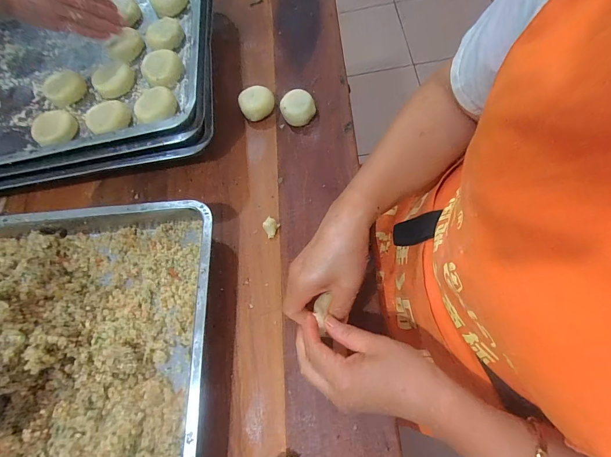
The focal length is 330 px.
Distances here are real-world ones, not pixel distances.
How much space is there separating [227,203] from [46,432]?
343mm

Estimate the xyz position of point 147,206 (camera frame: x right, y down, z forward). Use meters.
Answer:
(-0.210, -0.030, 0.435)

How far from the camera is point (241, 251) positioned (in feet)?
1.48

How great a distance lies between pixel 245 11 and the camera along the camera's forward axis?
25.64 inches

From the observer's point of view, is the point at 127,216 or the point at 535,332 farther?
the point at 127,216

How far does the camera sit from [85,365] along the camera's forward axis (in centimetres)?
39.2

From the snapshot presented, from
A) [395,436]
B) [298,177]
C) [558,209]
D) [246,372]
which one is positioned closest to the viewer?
[558,209]

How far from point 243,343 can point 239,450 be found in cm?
11.2

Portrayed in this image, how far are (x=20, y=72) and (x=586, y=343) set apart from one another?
0.82 m

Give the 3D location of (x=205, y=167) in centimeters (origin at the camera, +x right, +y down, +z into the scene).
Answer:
(-15.6, -9.5, 50.9)

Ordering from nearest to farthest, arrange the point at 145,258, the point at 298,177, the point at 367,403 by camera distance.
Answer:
the point at 367,403 < the point at 145,258 < the point at 298,177

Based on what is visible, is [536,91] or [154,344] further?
[154,344]

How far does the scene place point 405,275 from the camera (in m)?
0.39

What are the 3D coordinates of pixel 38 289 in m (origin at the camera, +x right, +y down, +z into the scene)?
(-0.337, 0.077, 0.412)

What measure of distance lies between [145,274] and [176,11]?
47.3cm

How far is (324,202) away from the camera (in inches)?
18.37

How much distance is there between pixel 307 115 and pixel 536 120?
0.36m

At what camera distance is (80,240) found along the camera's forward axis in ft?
1.55

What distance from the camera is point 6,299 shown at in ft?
1.28

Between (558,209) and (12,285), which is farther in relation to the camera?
(12,285)

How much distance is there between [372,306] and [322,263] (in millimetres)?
120

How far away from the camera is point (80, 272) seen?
1.481 ft

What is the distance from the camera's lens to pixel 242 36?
631mm
